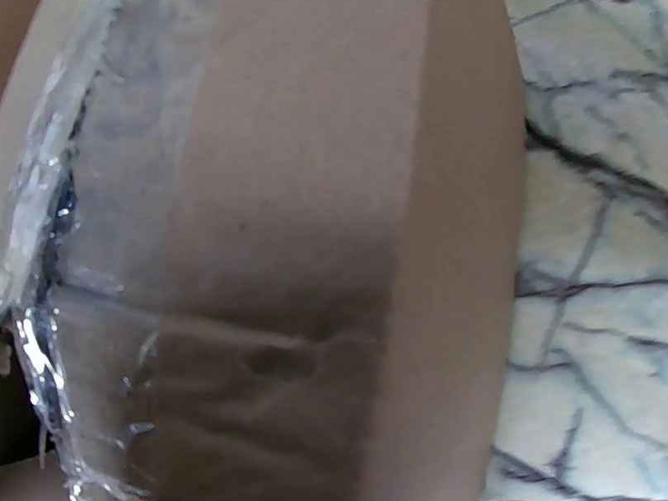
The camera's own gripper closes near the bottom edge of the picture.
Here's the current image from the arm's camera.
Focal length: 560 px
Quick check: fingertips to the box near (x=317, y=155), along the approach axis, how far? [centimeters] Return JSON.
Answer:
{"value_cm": 2.3}
